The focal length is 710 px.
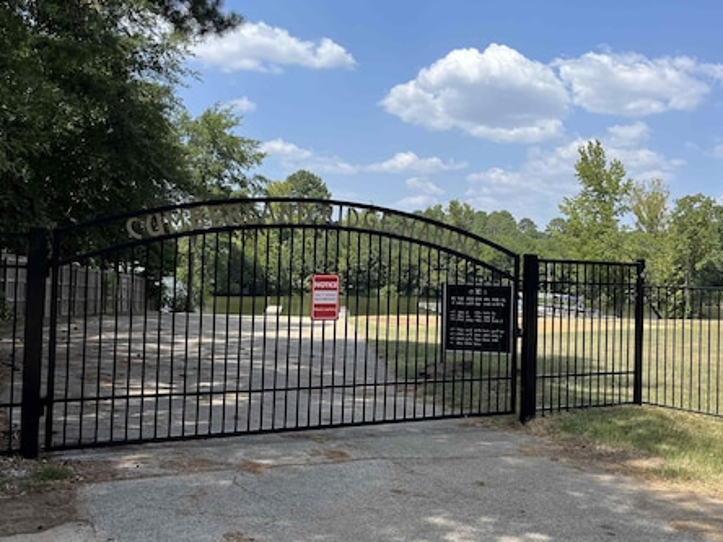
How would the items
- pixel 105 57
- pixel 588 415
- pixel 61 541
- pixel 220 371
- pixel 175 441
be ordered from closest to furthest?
pixel 61 541 → pixel 175 441 → pixel 588 415 → pixel 220 371 → pixel 105 57

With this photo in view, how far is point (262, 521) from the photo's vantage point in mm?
4888

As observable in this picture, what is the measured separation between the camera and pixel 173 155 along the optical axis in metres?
20.1

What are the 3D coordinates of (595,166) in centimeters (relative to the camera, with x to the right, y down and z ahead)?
(1160, -516, 3429)

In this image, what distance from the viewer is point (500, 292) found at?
324 inches

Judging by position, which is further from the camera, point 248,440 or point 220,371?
point 220,371

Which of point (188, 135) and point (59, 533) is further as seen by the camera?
point (188, 135)

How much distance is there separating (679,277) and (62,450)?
52.2 m

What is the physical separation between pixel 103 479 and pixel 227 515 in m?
1.40

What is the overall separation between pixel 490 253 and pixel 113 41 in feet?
30.1

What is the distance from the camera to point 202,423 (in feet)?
27.3

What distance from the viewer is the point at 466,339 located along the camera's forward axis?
8303 millimetres

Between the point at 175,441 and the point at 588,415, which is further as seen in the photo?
the point at 588,415

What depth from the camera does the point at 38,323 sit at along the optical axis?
20.0 feet

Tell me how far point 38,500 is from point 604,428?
18.4ft

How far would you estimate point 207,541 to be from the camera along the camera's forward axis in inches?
178

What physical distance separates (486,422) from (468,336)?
1038mm

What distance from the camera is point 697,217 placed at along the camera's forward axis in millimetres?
62018

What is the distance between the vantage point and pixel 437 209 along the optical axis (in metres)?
63.5

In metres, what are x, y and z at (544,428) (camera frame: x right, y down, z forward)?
(2.07, 1.78, 7.89)

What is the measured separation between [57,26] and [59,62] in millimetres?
2673

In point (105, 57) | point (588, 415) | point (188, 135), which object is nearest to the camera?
point (588, 415)

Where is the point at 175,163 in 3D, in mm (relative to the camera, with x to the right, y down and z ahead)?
(-5143, -2993, 20165)
